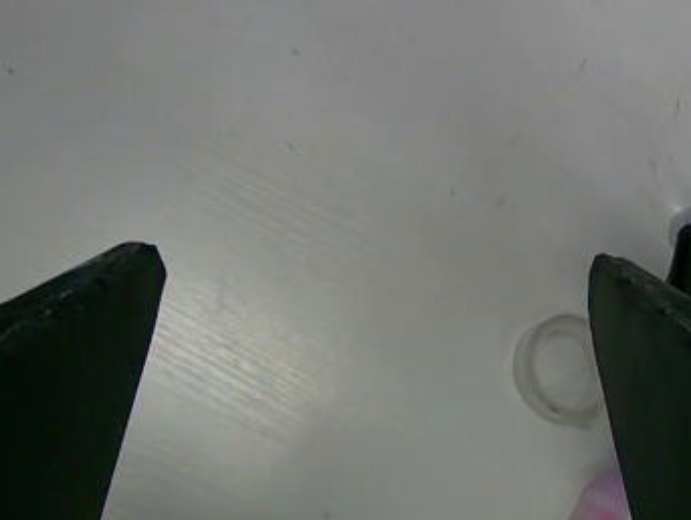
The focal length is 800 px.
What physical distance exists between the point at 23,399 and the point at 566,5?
438 mm

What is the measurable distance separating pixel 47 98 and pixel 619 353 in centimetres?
35.6

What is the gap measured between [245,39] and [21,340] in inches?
13.91

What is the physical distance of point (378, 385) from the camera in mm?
401

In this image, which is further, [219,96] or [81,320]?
[219,96]

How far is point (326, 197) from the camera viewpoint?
1.373 feet

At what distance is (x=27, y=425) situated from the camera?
10.6cm

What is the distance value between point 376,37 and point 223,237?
5.67 inches

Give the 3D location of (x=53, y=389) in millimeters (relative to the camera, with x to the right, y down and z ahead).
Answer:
(-40, 17, 114)

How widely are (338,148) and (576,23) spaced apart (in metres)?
0.17

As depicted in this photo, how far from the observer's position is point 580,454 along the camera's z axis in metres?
0.41

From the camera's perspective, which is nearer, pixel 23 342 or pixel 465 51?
pixel 23 342

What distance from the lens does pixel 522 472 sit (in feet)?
1.32

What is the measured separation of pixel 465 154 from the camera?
1.427 ft

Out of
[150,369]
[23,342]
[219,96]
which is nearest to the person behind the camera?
[23,342]

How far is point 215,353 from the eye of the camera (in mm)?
394

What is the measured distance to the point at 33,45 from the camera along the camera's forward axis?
1.358 feet

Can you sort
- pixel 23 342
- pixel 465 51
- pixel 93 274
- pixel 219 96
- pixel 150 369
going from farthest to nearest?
pixel 465 51 → pixel 219 96 → pixel 150 369 → pixel 93 274 → pixel 23 342

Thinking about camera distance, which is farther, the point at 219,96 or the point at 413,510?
the point at 219,96

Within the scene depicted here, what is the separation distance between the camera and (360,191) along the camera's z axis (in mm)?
422

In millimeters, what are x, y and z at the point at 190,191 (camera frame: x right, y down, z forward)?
(-78, -36, 409)

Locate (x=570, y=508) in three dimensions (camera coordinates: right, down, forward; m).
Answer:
(0.113, 0.123, 0.400)

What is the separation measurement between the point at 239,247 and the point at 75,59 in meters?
0.13
